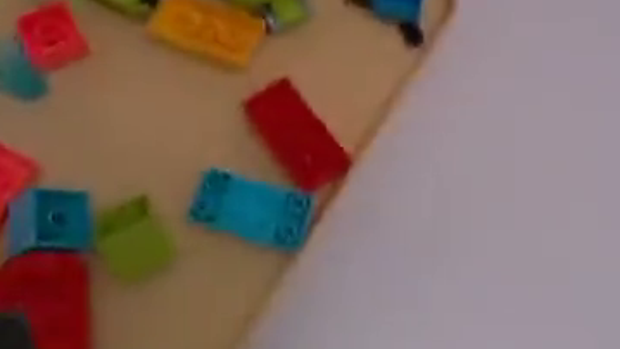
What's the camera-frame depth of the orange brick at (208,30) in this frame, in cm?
41.5
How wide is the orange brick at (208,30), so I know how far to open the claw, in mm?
37
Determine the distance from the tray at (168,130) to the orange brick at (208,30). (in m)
0.066
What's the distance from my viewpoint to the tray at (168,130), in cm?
40.5
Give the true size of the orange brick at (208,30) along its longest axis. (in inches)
2.6
